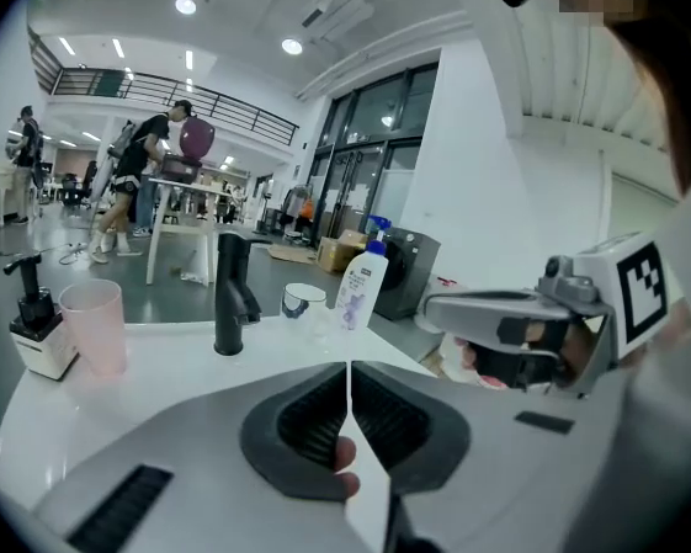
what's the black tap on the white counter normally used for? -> it's normally used to run water for washing.
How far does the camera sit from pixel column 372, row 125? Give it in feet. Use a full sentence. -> Relative to the camera, pixel column 372, row 125 sits at a depth of 10.9 feet.
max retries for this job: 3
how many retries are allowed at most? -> up to 3 retries are allowed.
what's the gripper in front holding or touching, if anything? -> nothing that i can make out
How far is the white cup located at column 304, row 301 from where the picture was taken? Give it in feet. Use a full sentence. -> The camera is separated from the white cup located at column 304, row 301 by 0.9 feet.
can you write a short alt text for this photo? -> a gripper's view of a white countertop with toiletries, in a big bright room where people are working in the background.
